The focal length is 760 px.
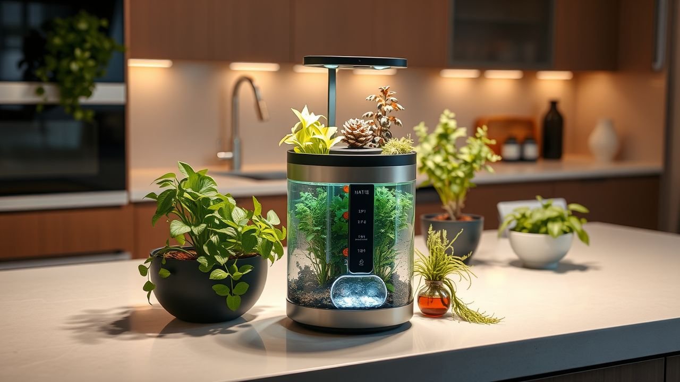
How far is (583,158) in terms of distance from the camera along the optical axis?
4.80 m

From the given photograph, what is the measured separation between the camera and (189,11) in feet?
11.2

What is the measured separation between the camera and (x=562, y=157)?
4.82m

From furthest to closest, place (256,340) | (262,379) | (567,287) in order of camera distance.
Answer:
(567,287) → (256,340) → (262,379)

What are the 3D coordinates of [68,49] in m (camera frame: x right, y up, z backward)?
(-1.02, 0.54, -2.86)

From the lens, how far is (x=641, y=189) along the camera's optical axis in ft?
14.0

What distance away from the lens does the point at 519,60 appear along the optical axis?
4316mm

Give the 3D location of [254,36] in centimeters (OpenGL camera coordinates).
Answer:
(-40, 73, -357)

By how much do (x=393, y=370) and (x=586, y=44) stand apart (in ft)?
12.6

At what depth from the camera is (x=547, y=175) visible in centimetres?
389

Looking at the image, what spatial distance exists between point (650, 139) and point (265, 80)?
7.38 ft

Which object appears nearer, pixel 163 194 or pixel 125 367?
pixel 125 367

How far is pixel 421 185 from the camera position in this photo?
1.81 meters

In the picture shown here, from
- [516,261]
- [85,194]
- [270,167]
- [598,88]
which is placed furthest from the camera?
[598,88]

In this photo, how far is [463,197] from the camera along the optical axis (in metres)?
1.82

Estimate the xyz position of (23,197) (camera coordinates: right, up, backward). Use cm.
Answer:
(-121, -3, -291)

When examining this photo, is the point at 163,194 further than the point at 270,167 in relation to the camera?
No

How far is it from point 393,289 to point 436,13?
3.06 m

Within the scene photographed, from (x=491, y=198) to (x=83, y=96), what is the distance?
198cm

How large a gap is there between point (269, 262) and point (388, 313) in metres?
0.71

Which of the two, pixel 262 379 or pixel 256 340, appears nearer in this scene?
pixel 262 379

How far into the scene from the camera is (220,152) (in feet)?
12.9

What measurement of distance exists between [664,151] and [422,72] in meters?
1.45
